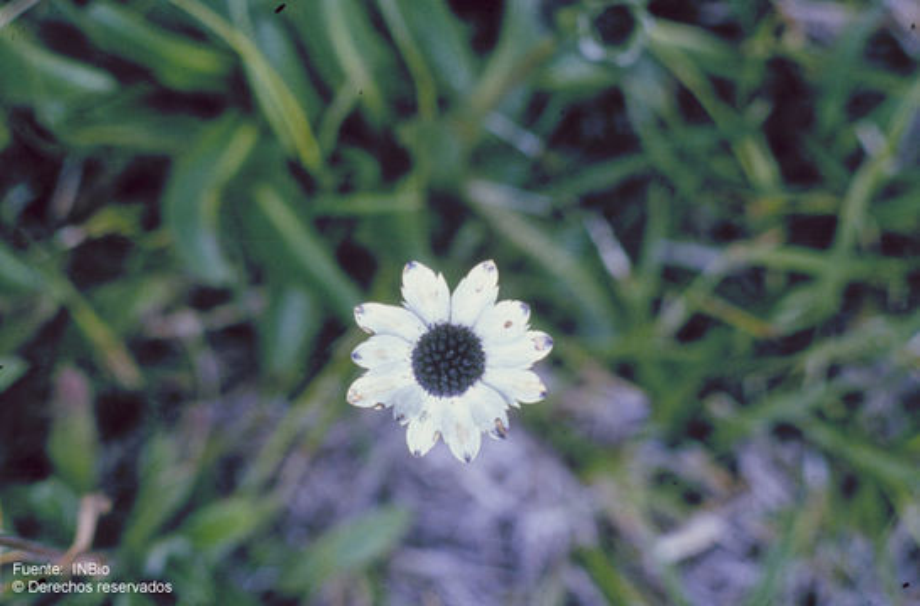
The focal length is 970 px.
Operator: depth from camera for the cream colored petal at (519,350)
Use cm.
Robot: 13.2
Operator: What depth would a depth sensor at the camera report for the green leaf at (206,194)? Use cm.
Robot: 17.0
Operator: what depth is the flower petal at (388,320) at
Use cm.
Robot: 13.5
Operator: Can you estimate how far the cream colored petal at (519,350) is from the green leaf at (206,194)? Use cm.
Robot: 7.0
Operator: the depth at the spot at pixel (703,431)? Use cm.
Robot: 20.0
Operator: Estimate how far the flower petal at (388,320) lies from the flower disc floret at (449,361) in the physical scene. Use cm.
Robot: 1.0
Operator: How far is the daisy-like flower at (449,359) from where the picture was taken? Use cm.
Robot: 13.6
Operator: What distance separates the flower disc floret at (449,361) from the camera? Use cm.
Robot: 13.6
